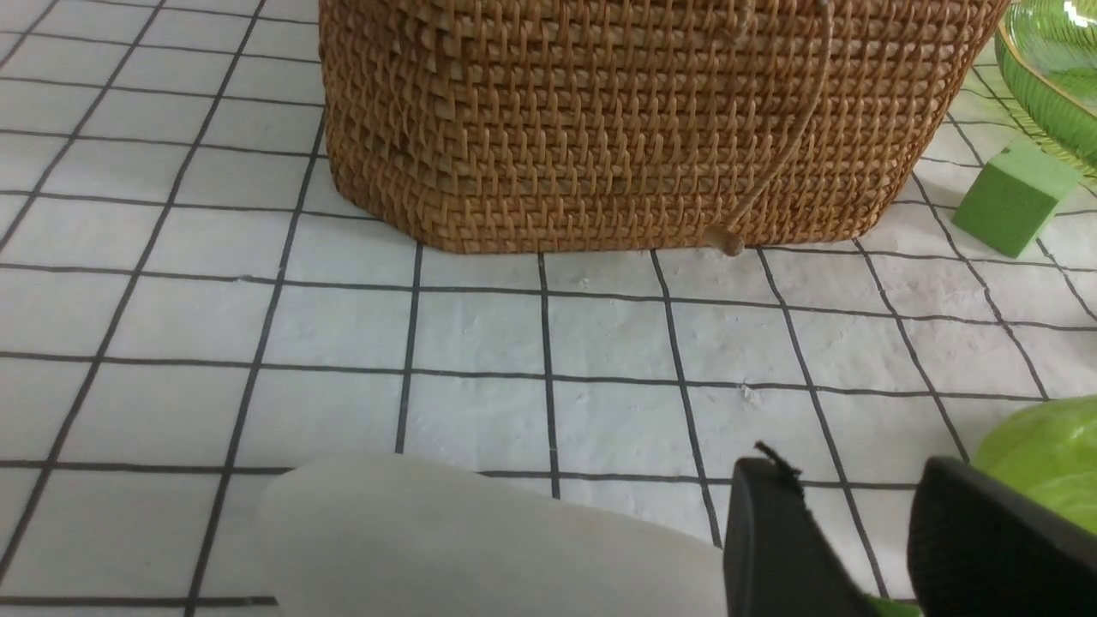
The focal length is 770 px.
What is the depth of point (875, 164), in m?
0.309
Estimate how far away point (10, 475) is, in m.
0.213
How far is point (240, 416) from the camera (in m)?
0.236
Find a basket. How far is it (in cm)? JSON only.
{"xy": [554, 125], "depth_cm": 26.3}
